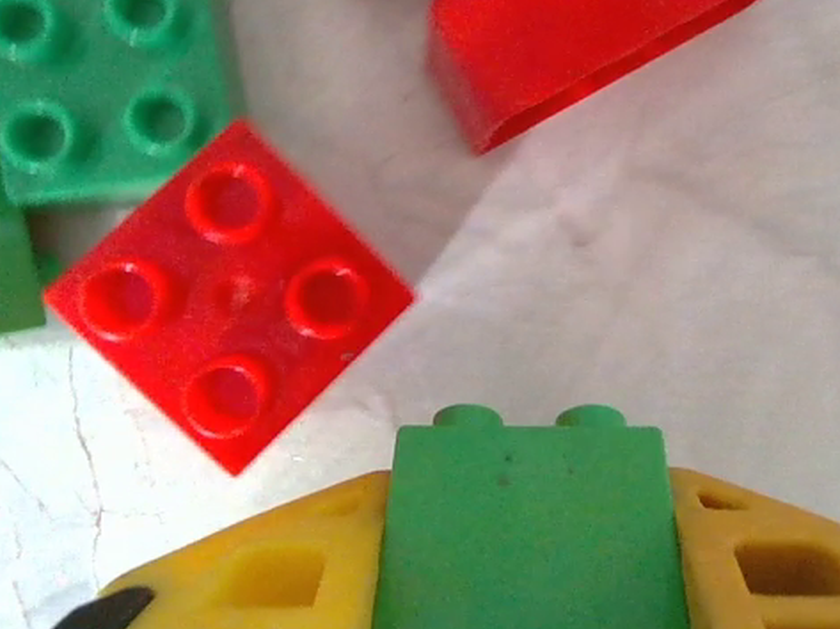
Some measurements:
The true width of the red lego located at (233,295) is 1.2 in.
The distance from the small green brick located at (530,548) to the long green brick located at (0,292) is 3.4 in.
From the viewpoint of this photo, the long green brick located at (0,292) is 3.9 in away.
